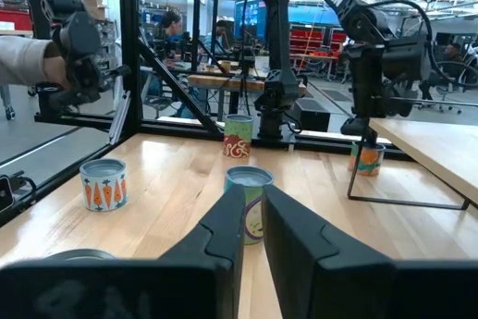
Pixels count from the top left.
From the fingertips, the distance to the carrot can at [103, 175] comes to 376 mm.
The axial distance from the jaws to the purple-and-green can at [252, 177] is 256 mm.
